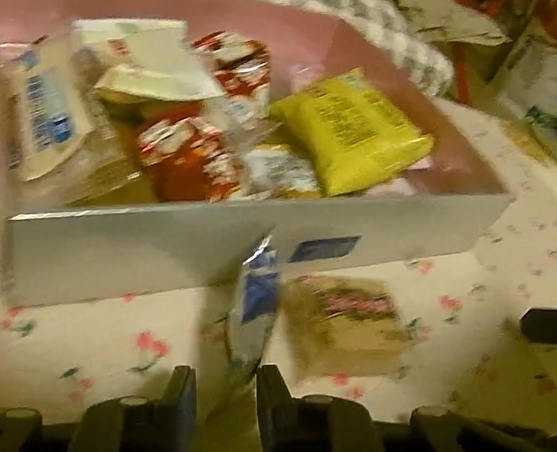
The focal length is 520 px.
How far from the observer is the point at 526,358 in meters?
0.24

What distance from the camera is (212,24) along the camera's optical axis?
1.074ft

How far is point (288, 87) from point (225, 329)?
0.21 meters

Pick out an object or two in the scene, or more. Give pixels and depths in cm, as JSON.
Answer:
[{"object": "silver box", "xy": [159, 247], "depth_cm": 16.9}]

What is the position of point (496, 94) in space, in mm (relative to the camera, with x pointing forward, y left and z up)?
(1652, -764, 462)

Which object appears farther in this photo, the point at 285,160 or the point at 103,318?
the point at 285,160

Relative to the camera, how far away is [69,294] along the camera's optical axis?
0.17 metres

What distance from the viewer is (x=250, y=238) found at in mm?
187

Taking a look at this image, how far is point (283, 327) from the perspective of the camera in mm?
197

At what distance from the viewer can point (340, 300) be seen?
0.19 metres

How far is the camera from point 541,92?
1.51 metres

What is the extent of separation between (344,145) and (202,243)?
100 mm

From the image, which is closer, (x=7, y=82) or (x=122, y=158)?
(x=122, y=158)

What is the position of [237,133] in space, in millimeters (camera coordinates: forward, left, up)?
(250, 20, 45)

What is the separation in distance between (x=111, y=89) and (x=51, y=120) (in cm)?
3.2

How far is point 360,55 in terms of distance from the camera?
358mm

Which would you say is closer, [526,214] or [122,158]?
[122,158]

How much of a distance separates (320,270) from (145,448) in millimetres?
146
